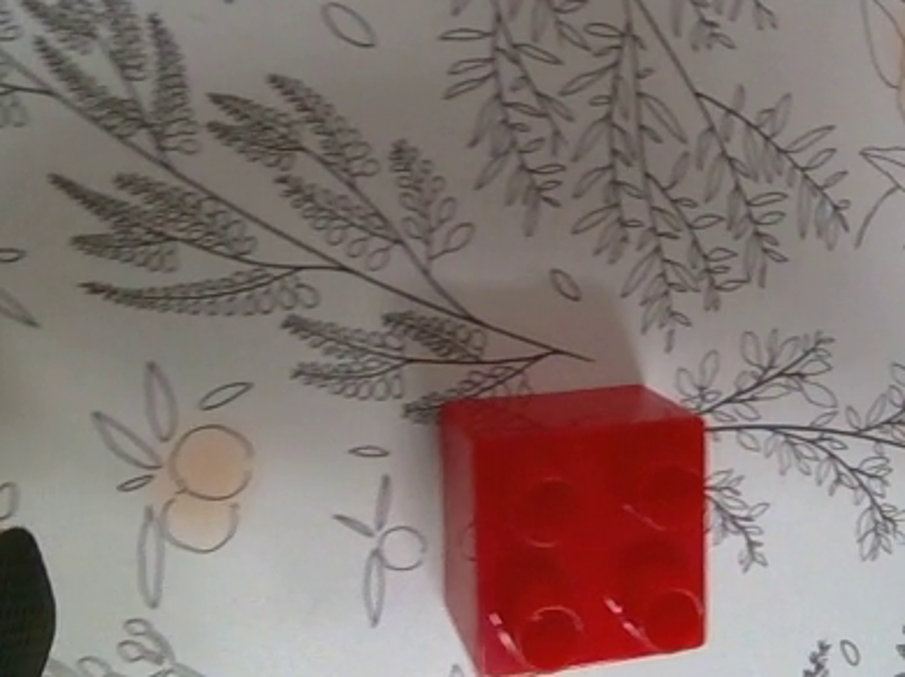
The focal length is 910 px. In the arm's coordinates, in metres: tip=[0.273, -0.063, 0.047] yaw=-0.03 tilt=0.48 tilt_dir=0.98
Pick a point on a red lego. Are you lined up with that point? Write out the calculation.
Red lego: at (576, 490)
Spot straight below the gripper: (431, 493)
Error right in the picture ≈ 0.016 m
Error up in the picture ≈ 0.002 m
Picture right, in the arm's axes = (cos(yaw), sin(yaw)) = (cos(-0.03), sin(-0.03)) = (1.000, -0.030)
Picture up, in the arm's axes = (-sin(yaw), cos(yaw)) = (0.030, 1.000)
Move = error right × picture right + error up × picture up = 0.016 × (1.000, -0.030) + 0.002 × (0.030, 1.000) = (0.016, 0.002) m
Target = tip + move = (0.273, -0.063) + (0.016, 0.002) = (0.289, -0.061) m
Length of the move = √(0.016² + 0.002²) = 0.016 m
Lined up (within 0.02 m)? 0.016 < 0.02, so yes
